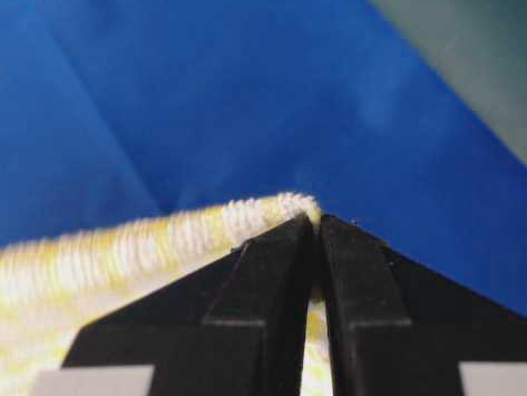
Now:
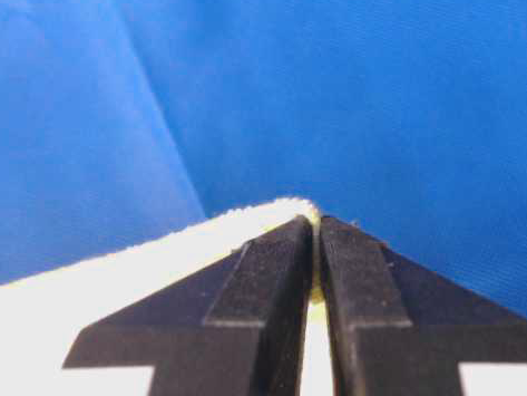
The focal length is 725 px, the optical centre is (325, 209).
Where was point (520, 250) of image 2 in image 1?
[324, 122]
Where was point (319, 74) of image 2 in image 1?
[180, 38]
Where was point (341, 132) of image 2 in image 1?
[198, 71]
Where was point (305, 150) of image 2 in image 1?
[175, 85]
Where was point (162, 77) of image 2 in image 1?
[74, 57]
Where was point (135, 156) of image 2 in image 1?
[60, 108]
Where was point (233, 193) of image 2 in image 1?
[129, 120]
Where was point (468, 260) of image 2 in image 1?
[290, 133]
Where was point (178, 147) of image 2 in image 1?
[89, 98]
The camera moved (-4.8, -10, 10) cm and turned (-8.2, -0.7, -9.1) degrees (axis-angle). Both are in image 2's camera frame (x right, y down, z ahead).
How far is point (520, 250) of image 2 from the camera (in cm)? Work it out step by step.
In image 1: (324, 122)
Lens distortion: small
With the camera's turn undone = (324, 122) rotated by (8.2, 0.7, 9.1) degrees = (355, 16)
Parallax in y = 16 - 250 = -234 px
Pixels from centre = 16 - 209 = -193 px
Depth = (focal length × move down - pixels from centre × move ahead) / parallax = (725 × (-10) - (-193) × 10) / (-234) = (-7250 - (-1930)) / (-234) = -5320 / (-234) = 22.7 cm
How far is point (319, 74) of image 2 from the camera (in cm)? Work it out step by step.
In image 1: (180, 38)
Lens distortion: small
With the camera's turn undone = (180, 38) rotated by (8.2, 0.7, 9.1) degrees = (221, -97)
Parallax in y = -97 - 74 = -171 px
Pixels from centre = -97 - 209 = -306 px
Depth = (focal length × move down - pixels from centre × move ahead) / parallax = (725 × (-10) - (-306) × 10) / (-171) = (-7250 - (-3060)) / (-171) = -4190 / (-171) = 24.5 cm
